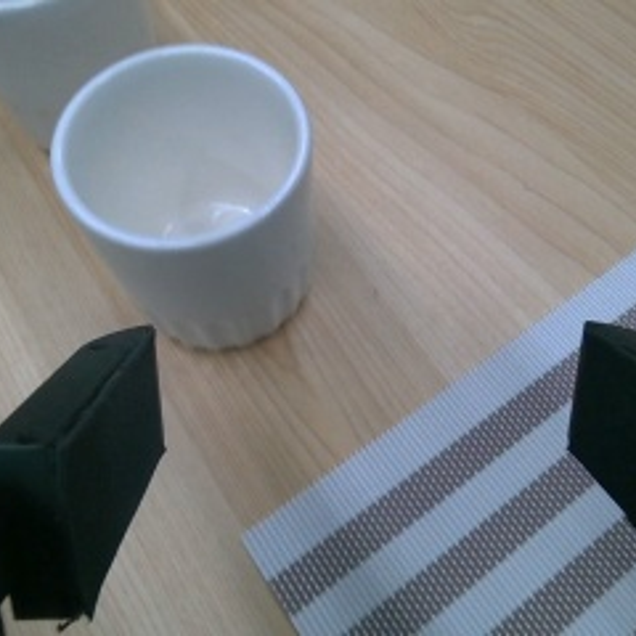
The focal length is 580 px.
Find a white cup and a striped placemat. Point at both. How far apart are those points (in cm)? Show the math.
White cup: pixel (178, 157), depth ≈ 17.7 cm
Striped placemat: pixel (459, 536), depth ≈ 16.5 cm
Difference in the image plane ≈ 14.0 cm
Depth difference = 17.7 - 16.5 = 1.2 cm
Total distance = √(difference in the image plane² + depth difference²) = √(14.0² + 1.2²) = 14.1 cm
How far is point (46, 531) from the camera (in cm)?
6.3
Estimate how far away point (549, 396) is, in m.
0.18
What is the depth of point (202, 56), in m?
0.15
